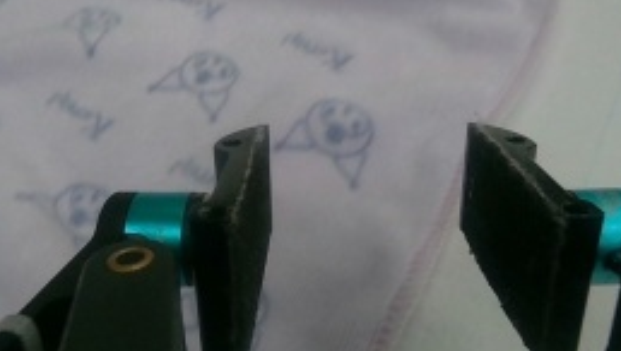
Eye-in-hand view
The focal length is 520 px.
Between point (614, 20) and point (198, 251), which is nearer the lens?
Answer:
Point (198, 251).
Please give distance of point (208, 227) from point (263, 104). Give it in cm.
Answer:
About 10.1 cm.
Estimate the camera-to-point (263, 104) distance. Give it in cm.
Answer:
About 17.1 cm.
